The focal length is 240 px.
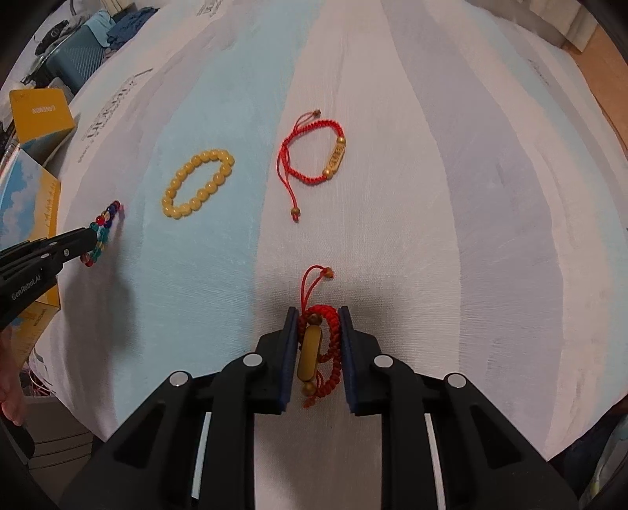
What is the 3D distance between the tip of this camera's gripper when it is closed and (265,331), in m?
0.045

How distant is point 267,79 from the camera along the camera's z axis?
0.233 meters

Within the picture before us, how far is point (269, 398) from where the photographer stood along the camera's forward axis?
6.1 centimetres

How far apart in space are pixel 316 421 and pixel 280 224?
0.142 metres

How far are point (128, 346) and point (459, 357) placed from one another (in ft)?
0.874

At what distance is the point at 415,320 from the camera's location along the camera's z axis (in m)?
0.152

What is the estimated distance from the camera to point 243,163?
0.188 m

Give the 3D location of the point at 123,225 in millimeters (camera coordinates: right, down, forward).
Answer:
(-192, -30, 178)

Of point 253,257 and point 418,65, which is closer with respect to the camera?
point 253,257

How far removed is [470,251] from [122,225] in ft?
1.028

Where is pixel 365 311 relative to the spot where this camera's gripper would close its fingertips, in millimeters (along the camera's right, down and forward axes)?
(29, 0, 25)

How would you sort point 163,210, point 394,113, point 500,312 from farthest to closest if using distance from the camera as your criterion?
point 394,113 > point 163,210 > point 500,312

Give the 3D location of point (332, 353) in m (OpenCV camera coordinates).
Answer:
(0.006, 0.046, 0.107)

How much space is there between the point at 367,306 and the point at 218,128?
0.217m

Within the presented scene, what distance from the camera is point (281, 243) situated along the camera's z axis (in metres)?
0.167

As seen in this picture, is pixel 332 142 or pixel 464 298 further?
pixel 332 142

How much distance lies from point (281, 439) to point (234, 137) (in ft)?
0.839

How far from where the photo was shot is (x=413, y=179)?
181mm

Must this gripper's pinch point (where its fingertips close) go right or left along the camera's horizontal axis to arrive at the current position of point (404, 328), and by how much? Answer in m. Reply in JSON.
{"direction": "right", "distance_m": 0.056}

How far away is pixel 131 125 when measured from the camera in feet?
0.742

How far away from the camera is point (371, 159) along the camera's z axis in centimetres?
18.7

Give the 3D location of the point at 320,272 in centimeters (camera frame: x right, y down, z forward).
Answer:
(0.0, 1.1, 16.1)

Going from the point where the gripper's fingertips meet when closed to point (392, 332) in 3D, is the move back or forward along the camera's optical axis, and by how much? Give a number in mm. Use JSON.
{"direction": "forward", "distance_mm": 21}

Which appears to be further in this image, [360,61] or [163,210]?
[360,61]

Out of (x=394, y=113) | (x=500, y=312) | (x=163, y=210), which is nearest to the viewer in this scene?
(x=500, y=312)

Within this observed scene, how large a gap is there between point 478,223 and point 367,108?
6.05 inches

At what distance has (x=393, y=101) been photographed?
0.214 metres
